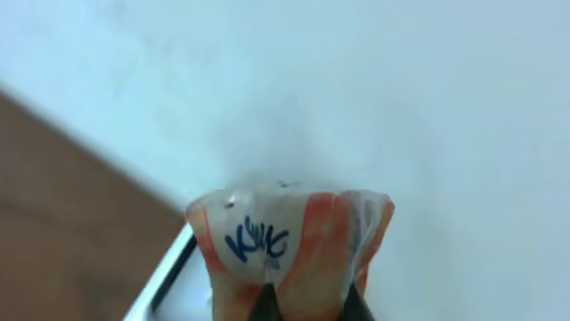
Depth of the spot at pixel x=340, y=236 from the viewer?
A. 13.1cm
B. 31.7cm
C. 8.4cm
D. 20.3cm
C
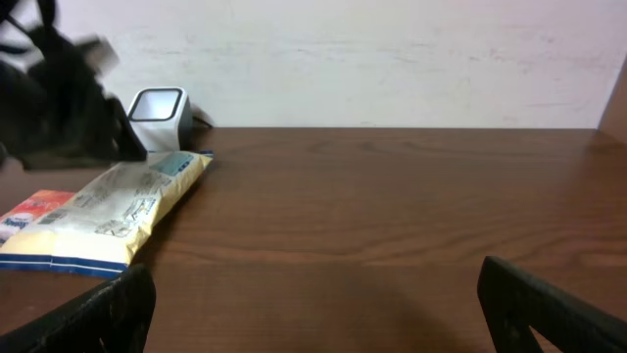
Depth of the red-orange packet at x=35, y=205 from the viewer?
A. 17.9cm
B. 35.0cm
B
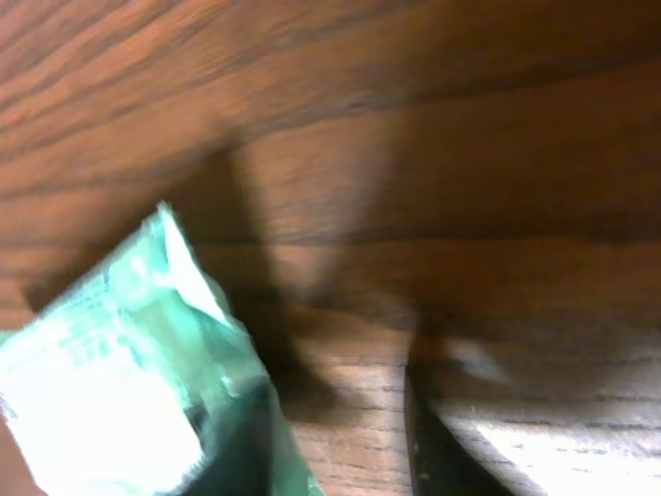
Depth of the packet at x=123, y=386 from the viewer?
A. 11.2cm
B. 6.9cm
A
